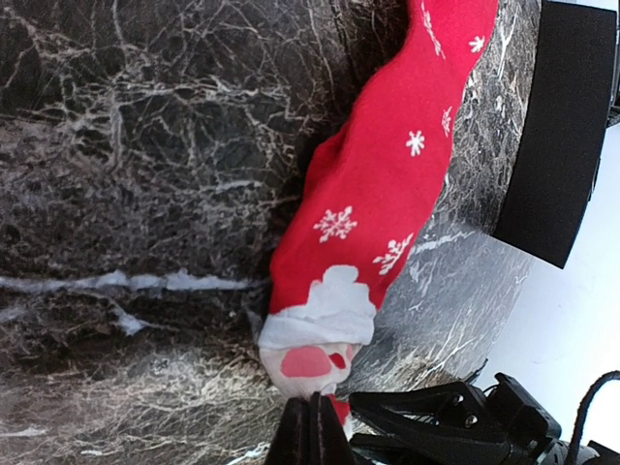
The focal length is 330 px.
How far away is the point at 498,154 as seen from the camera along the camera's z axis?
0.217 meters

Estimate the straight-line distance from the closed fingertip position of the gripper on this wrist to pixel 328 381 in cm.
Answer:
1.2

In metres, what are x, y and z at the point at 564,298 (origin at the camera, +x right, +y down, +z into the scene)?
(0.639, 0.158, 0.626)

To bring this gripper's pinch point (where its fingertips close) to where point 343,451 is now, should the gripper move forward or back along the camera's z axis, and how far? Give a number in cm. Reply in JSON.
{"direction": "back", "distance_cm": 3.1}

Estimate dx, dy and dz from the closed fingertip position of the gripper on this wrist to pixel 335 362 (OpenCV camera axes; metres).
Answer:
(0.009, -0.008, 0.018)

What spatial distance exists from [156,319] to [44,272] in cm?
3.6

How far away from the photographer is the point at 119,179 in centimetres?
6.8

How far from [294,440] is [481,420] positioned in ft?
0.443

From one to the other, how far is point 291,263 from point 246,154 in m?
0.037

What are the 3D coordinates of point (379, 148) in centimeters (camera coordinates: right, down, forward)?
(2.5, -2.8, 10.5)

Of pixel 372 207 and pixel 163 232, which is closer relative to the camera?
pixel 163 232

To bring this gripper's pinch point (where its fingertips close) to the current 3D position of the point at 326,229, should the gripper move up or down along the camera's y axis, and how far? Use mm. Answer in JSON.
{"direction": "up", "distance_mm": 53}

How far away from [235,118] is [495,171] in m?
0.220

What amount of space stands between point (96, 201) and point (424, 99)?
0.358 ft

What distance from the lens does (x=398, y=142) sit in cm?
11.0

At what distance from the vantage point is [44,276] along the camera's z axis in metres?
0.063

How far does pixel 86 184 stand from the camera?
0.208ft

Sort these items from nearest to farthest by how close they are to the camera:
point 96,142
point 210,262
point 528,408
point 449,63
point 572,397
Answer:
point 96,142
point 210,262
point 449,63
point 528,408
point 572,397

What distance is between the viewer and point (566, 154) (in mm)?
217

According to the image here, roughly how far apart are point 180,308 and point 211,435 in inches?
2.94

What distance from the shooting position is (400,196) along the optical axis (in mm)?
121

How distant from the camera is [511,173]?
0.841 ft

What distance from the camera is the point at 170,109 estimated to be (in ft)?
0.230

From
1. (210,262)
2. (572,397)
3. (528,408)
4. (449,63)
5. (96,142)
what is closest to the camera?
(96,142)

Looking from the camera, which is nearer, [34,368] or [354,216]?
[34,368]

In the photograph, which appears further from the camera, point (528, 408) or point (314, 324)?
point (528, 408)

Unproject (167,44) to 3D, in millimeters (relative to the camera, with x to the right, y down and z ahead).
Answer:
(-30, -43, 63)
